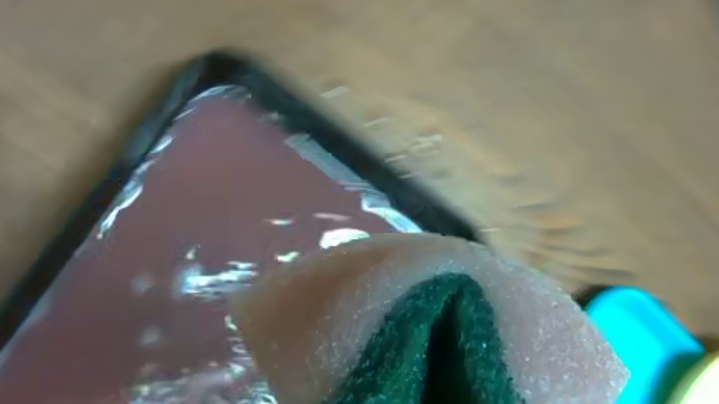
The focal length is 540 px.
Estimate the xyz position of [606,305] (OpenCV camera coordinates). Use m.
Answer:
(0.176, 0.073, 0.366)

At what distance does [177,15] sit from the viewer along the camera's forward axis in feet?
0.96

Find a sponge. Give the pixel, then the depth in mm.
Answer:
[436, 381], 70 mm

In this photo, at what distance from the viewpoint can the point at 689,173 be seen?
41.9 centimetres

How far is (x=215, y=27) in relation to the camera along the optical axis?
297mm

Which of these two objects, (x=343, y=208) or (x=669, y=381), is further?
(x=669, y=381)

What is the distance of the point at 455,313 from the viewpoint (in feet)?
0.24

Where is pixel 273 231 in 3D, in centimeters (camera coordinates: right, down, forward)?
(-4.5, 1.6, 29.4)

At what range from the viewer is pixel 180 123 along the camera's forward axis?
28.4cm

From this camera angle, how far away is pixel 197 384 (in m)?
0.27

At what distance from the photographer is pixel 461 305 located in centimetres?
7.5

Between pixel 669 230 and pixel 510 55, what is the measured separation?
19.3cm

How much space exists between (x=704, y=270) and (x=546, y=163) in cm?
18.3

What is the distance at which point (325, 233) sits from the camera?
0.30 m

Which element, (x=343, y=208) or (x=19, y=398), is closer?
(x=19, y=398)

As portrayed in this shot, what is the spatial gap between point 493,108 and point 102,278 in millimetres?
248

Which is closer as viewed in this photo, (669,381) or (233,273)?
(233,273)

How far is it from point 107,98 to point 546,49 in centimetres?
27.7
